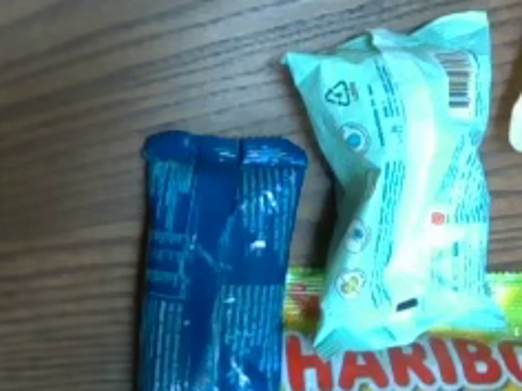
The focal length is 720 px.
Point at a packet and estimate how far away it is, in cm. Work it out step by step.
Position in the image: (394, 89)
Edges: (386, 32), (419, 335)
Size in the image = √((419 - 386)² + (335 - 32)²) = 305 px
Physical size ≈ 12.0 cm
Depth = focal length × physical size / size in the image = 720 × 12.0 / 305 = 28.3 cm
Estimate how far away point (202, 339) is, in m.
0.266
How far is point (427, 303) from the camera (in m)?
0.285
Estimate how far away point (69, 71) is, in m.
0.280
